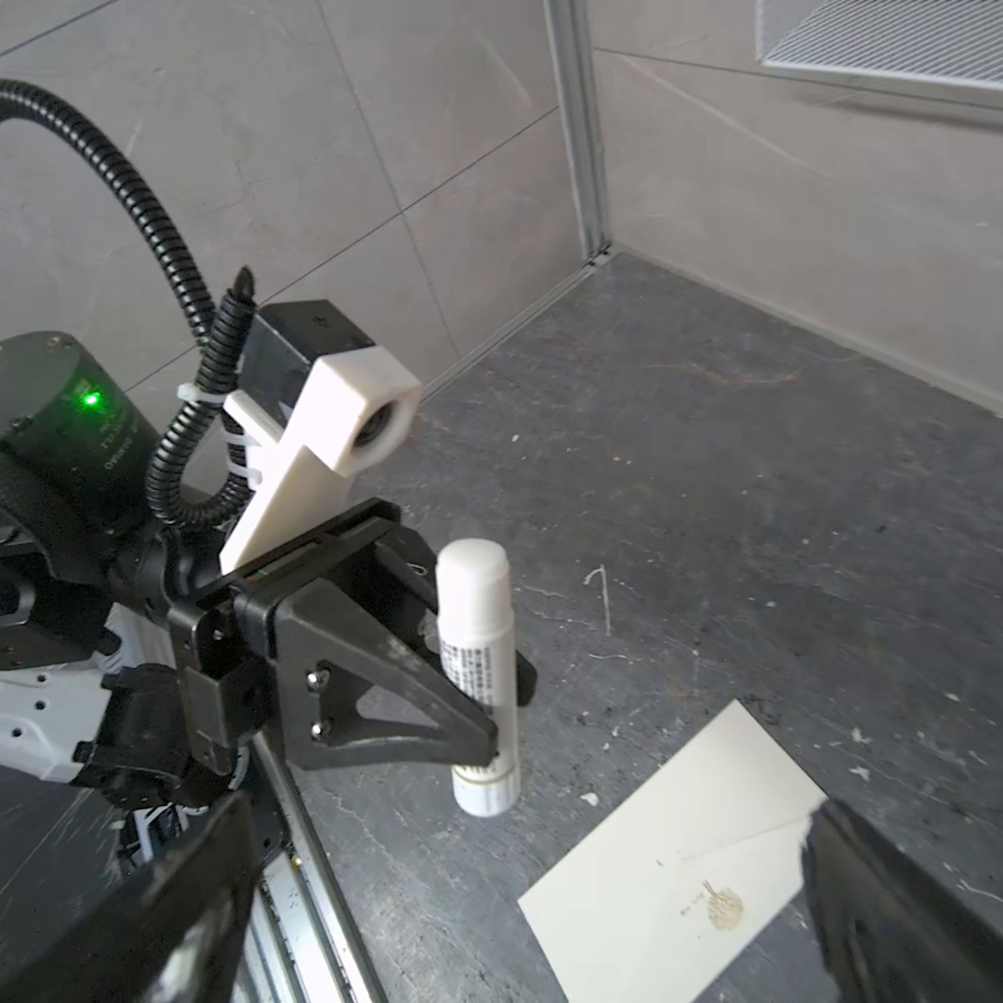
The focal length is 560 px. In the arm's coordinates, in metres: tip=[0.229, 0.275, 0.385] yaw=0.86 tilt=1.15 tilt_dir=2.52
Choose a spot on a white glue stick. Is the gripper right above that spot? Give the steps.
White glue stick: at (470, 572)
Going straight down, the gripper lands at: (639, 937)
Error right in the image ≈ -0.026 m
Error up in the image ≈ 0.073 m
Image right, in the arm's axes = (cos(yaw), sin(yaw)) = (cos(0.86), sin(0.86)) = (0.652, 0.758)
Image up, in the arm's axes = (-sin(yaw), cos(yaw)) = (-0.758, 0.652)
Move = error right × image right + error up × image up = -0.026 × (0.652, 0.758) + 0.073 × (-0.758, 0.652) = (-0.072, 0.028) m
Target = tip + move = (0.229, 0.275) + (-0.072, 0.028) = (0.157, 0.303) m
Distance to move = √((-0.072)² + 0.028²) = 0.077 m
Lined up (within 0.02 m)? 0.077 ≥ 0.02, so no
